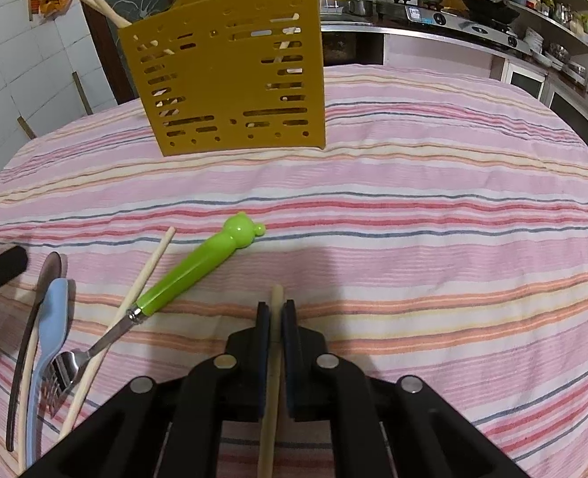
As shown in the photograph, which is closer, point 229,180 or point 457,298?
point 457,298

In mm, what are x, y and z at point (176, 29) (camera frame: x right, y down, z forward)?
(-79, -148, 137)

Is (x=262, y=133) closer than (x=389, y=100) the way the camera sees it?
Yes

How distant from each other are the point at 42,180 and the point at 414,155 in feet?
1.39

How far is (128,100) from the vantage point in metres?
1.34

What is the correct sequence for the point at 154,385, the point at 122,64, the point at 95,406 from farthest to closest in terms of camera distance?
the point at 122,64 > the point at 95,406 > the point at 154,385

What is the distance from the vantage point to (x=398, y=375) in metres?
0.10

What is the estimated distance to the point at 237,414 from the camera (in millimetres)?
65

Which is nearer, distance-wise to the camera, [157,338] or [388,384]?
[388,384]

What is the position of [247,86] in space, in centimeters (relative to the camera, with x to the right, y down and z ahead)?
(-3.3, -11.2, 17.6)

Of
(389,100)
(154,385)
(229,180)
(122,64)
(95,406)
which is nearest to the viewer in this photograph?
(154,385)

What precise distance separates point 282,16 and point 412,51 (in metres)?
0.94

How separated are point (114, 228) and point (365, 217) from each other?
175 millimetres

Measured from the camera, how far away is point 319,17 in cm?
13.4

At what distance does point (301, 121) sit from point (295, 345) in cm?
16.8

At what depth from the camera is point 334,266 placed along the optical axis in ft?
0.46

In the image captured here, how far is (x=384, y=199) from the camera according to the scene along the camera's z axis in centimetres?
16.5

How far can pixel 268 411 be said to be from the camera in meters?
0.10

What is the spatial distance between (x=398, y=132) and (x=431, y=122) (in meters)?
0.05

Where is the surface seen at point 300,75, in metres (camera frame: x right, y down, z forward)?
(0.007, -0.116, 0.168)

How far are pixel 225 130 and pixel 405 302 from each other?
7.18 inches

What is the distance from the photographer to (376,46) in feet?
2.50

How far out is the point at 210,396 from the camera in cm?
6.2
